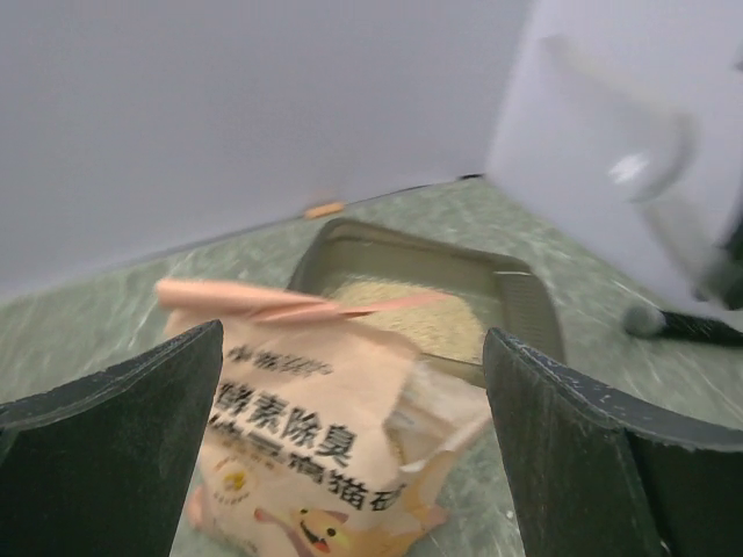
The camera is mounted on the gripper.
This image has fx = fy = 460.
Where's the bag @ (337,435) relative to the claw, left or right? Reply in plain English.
Left, as far as I can tell.
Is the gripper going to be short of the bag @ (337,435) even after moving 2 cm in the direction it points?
yep
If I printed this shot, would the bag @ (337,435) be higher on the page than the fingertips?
Nope.
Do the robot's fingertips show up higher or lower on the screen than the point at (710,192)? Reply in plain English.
In the picture, the robot's fingertips appear lower than the point at (710,192).
